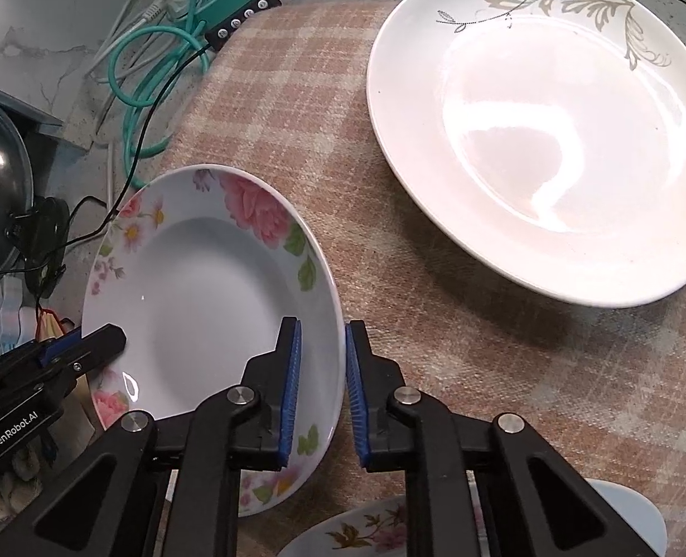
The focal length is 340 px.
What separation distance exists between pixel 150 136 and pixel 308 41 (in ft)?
0.607

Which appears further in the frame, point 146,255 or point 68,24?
point 68,24

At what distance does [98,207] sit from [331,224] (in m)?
0.279

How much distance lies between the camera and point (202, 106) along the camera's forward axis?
191 millimetres

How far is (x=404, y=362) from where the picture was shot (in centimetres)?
13.8

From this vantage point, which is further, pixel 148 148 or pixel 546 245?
pixel 148 148

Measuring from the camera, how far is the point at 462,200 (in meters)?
0.114

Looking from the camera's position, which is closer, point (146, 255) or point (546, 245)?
point (546, 245)

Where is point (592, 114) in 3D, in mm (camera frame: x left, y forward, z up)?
(-121, 118, 73)

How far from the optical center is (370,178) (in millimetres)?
154

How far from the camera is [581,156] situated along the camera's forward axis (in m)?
0.119

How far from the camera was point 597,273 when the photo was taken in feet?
0.310

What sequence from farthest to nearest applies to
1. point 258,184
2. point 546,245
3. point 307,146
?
point 307,146, point 258,184, point 546,245

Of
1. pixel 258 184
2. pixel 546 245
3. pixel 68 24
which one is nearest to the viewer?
pixel 546 245

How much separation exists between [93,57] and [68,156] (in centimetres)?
14.6

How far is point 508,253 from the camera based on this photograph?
0.102 meters

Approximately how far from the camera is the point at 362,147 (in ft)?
0.513

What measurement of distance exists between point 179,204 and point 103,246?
0.066m

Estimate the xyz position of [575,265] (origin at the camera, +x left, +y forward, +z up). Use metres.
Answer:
(-0.080, 0.099, 0.002)

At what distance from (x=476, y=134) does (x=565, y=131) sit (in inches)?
1.78

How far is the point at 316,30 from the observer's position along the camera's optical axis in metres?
0.177

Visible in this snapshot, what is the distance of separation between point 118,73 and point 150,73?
83mm

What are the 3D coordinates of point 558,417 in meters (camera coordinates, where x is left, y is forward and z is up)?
(-0.090, 0.115, -0.061)
